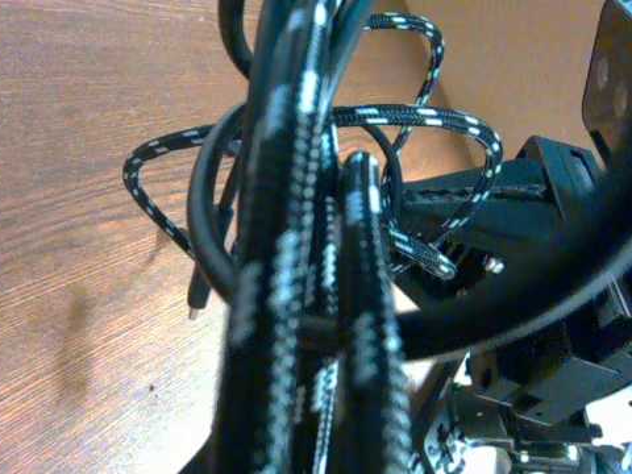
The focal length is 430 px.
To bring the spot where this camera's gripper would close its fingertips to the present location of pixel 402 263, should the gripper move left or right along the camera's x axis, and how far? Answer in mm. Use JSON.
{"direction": "right", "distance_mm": 39}

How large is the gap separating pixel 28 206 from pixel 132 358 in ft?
0.38

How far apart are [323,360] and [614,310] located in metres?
0.10

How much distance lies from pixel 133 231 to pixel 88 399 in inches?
4.50

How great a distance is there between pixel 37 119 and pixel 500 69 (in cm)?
86.2

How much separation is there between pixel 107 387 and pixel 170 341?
52mm

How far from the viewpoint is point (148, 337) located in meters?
0.29

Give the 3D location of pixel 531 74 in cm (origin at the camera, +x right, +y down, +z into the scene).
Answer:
(42.0, -31.8, 85.2)

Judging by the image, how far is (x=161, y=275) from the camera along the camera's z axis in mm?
308

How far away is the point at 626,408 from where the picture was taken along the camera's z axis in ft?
1.35

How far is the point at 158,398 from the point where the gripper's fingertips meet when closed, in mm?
224

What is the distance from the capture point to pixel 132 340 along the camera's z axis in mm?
278

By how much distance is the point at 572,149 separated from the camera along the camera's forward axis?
0.18m

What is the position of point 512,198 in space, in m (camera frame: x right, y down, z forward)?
(0.072, -0.014, 0.160)

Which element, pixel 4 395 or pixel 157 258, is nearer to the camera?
pixel 4 395

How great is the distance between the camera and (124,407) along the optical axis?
26.3 centimetres

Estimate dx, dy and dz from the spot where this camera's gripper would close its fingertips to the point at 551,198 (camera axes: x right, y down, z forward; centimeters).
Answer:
(9.0, -4.8, 6.2)

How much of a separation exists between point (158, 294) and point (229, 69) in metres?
0.25

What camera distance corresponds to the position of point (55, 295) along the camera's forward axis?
250 millimetres

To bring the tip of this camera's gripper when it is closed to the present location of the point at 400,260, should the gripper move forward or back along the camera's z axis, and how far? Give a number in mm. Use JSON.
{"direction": "forward", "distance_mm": 72}

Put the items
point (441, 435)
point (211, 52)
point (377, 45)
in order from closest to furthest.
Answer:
point (211, 52) → point (441, 435) → point (377, 45)

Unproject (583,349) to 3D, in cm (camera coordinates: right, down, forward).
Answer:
(8.8, 3.7, 14.3)

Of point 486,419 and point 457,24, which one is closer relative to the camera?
point 486,419

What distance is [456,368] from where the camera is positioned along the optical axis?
56.0cm

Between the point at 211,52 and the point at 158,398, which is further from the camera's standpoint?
the point at 211,52

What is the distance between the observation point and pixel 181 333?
307mm

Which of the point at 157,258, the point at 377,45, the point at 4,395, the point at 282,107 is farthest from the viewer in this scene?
the point at 377,45
